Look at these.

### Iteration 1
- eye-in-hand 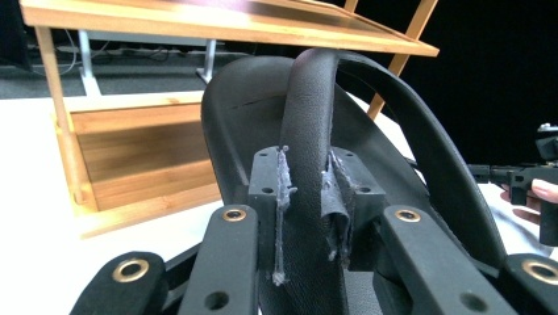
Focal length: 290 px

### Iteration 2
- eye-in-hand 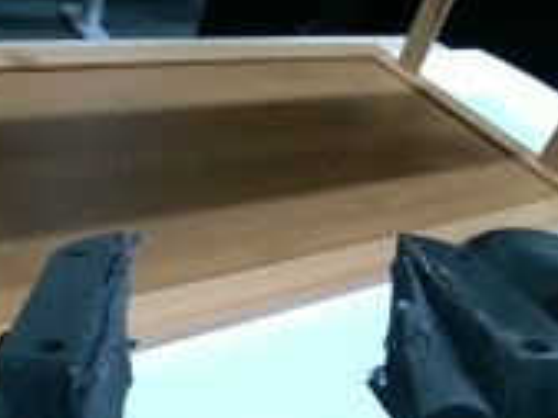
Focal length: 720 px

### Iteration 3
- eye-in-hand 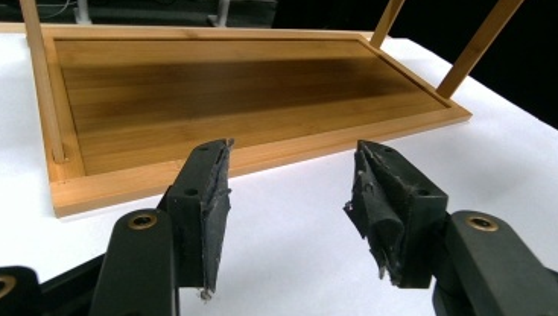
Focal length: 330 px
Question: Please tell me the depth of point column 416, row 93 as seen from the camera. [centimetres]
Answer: 44.4

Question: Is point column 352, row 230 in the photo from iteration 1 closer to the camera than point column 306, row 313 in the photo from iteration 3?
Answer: yes

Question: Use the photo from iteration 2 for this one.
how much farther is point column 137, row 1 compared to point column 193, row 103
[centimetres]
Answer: 188.8

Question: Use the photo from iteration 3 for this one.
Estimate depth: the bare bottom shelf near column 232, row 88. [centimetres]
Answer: 32.7

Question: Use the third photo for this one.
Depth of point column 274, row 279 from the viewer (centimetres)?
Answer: 19.7

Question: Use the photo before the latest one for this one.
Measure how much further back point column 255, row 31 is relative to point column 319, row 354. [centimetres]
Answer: 146.1

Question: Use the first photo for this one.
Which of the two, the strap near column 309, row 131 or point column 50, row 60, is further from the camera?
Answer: point column 50, row 60

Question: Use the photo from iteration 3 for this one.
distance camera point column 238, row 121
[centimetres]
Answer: 29.0

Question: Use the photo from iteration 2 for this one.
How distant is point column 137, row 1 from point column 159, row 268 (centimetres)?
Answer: 217.5

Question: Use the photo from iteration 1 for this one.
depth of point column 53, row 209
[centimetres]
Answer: 26.6

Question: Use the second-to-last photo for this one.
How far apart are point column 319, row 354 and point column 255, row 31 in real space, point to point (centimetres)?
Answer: 154.1

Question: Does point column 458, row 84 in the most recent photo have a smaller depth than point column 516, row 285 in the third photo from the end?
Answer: no

